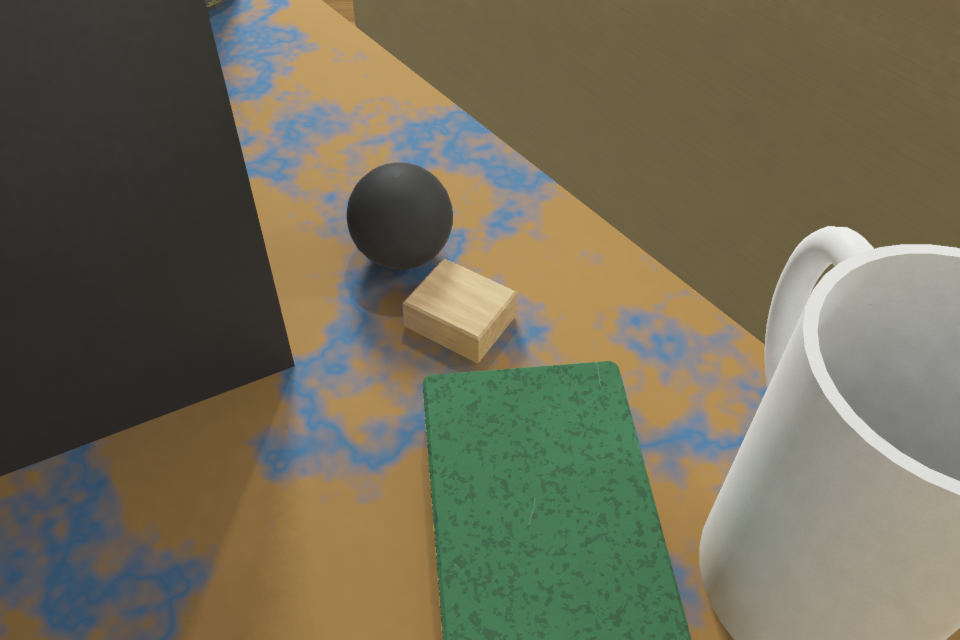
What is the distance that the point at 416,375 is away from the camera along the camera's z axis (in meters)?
0.299

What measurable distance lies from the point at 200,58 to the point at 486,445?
0.129 metres

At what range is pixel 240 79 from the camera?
411 mm

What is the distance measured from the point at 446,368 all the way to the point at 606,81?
1.489 ft

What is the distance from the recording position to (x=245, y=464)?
0.275m

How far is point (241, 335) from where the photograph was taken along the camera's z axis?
27.7cm

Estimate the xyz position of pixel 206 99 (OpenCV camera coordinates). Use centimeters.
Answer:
(-6.8, -5.5, 21.3)

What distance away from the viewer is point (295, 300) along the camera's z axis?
0.320 meters

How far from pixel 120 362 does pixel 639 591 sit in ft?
0.544

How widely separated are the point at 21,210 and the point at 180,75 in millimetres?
52

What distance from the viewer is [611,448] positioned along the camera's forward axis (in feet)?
0.824

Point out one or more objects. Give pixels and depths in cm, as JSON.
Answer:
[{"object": "ball", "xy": [399, 215], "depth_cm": 30.2}, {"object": "mug", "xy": [824, 477], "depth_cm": 17.7}]

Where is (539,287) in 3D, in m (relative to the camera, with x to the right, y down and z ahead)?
(0.023, -0.012, 0.326)

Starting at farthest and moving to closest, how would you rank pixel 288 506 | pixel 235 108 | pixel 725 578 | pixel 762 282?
pixel 762 282 → pixel 235 108 → pixel 288 506 → pixel 725 578

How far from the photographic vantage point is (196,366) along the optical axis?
0.910 feet

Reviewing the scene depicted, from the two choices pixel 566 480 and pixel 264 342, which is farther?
pixel 264 342

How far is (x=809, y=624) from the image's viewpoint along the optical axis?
21.0cm

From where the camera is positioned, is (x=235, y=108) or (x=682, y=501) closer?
(x=682, y=501)
